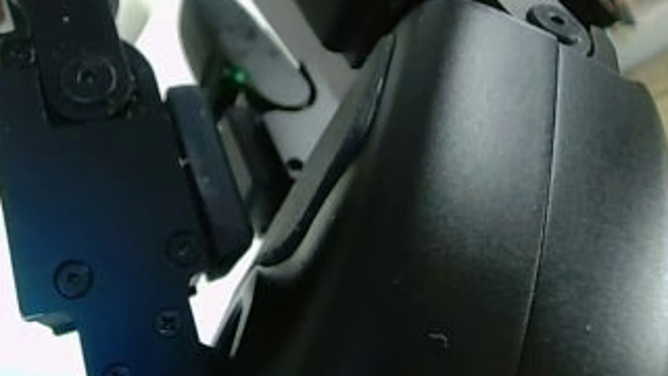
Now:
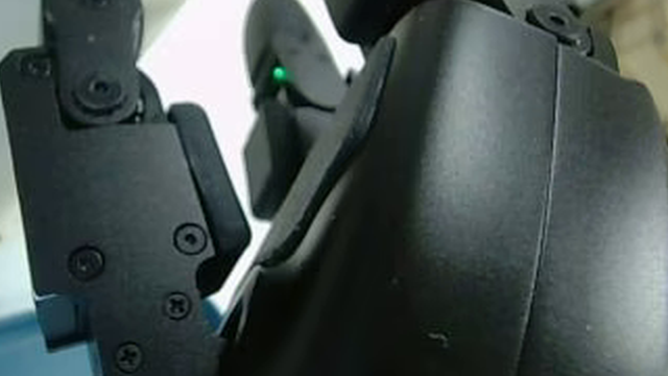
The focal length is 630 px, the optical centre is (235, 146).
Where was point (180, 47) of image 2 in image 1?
hidden
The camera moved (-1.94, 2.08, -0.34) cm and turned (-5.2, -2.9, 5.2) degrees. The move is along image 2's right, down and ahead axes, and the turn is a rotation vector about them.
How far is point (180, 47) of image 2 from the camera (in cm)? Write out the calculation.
In image 1: hidden, so can't triangulate
Depth ≈ 39.3 cm
